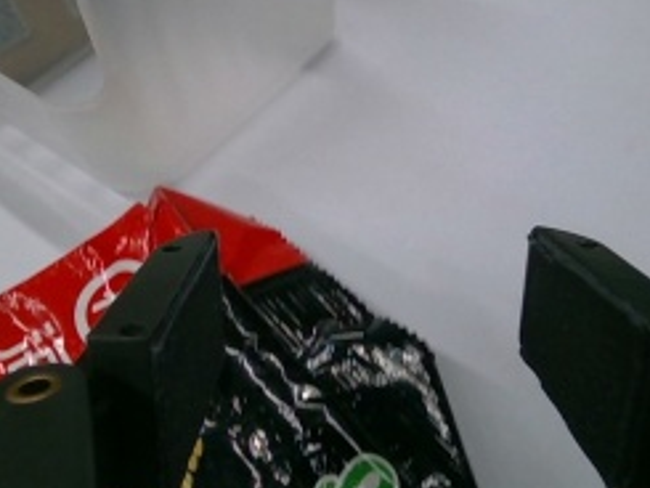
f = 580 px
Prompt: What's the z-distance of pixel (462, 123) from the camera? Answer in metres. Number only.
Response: 0.217

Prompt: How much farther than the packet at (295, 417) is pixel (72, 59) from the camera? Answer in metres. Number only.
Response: 0.152

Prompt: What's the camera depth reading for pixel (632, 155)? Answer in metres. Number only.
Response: 0.195

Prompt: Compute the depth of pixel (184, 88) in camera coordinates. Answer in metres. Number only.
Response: 0.198

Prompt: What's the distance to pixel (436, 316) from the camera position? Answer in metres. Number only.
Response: 0.171

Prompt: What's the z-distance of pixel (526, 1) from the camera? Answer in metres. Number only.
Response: 0.255

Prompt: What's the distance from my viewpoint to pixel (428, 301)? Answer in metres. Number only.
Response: 0.175

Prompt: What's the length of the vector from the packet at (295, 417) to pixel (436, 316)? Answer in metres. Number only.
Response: 0.061

